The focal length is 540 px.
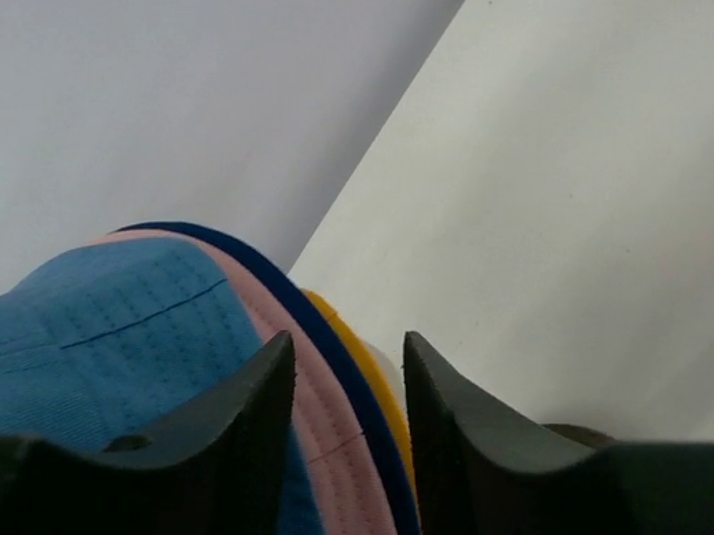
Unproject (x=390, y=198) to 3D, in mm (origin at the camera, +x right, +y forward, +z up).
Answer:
(42, 694, 88)

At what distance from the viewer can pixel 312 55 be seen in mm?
707

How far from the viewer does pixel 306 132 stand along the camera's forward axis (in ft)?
2.50

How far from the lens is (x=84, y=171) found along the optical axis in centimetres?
64.8

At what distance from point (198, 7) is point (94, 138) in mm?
196

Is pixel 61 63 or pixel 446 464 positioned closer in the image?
pixel 446 464

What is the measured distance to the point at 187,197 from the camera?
0.73 metres

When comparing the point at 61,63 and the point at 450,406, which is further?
the point at 61,63

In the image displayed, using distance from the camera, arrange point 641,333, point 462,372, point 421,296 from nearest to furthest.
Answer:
1. point 641,333
2. point 462,372
3. point 421,296

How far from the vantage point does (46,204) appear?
2.122 ft

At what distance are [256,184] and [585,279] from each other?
0.47 m

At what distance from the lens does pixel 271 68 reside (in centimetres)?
68.9

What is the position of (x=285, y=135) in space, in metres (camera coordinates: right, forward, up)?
(-0.099, 0.750, 0.184)

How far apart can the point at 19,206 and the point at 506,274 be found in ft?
1.85

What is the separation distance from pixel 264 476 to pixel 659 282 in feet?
1.39

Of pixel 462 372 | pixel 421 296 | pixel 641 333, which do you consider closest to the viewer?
pixel 641 333

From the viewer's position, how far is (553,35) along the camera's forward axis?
0.58 metres

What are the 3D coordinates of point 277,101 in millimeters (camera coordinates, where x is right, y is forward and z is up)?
(-106, 717, 222)

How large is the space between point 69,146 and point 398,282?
16.43 inches

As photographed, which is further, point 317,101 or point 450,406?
point 317,101

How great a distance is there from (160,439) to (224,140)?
26.88 inches

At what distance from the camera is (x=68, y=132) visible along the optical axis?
61.6cm

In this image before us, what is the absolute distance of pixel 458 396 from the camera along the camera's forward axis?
95mm
